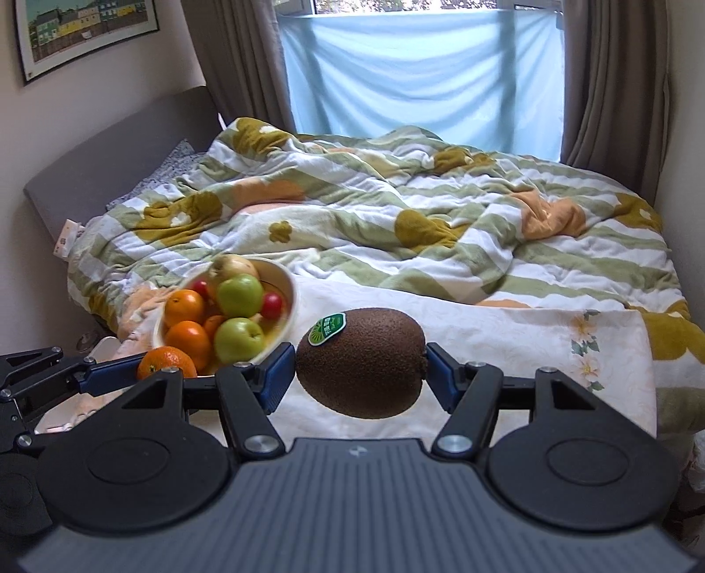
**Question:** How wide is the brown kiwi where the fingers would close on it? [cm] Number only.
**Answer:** 5.2

